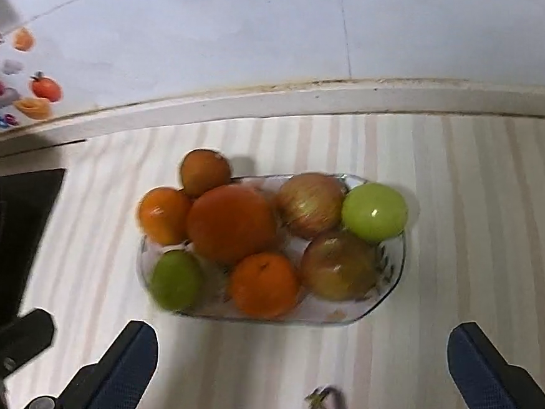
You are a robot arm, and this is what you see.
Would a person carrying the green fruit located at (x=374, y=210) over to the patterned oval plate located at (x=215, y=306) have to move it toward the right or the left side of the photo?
Left
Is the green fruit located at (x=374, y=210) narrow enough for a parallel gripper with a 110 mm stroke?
Yes
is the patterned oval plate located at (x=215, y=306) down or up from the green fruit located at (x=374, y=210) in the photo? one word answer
Down
